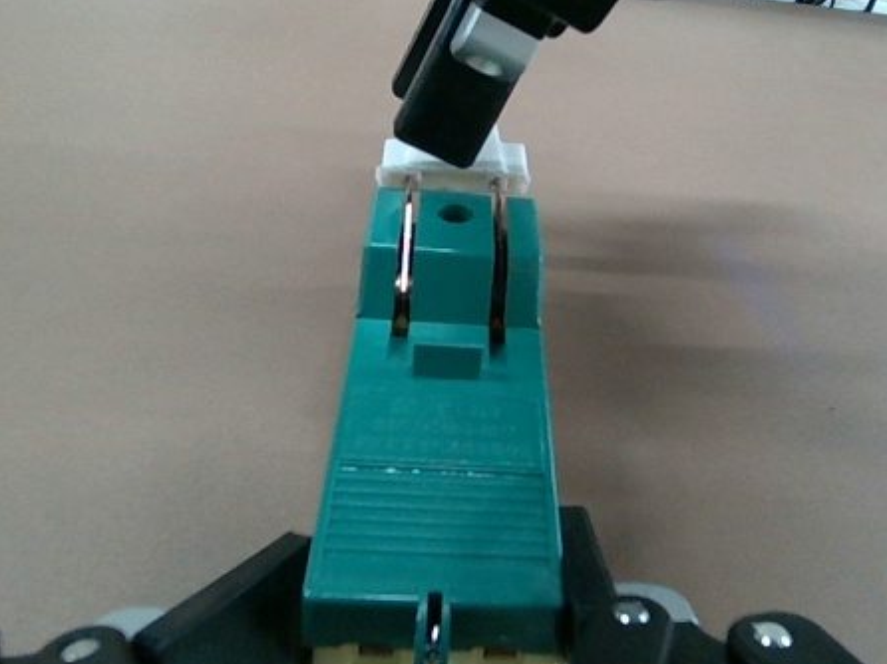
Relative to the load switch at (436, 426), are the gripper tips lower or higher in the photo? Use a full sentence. In the photo, the gripper tips appear lower than the load switch at (436, 426).
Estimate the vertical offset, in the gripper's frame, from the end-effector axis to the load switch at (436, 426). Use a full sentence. On the wrist cam picture, the load switch at (436, 426) is away from where the fingers aim, vertically, by 31 mm up.
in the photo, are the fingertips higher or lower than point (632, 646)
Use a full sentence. In the photo, the fingertips appear higher than point (632, 646).
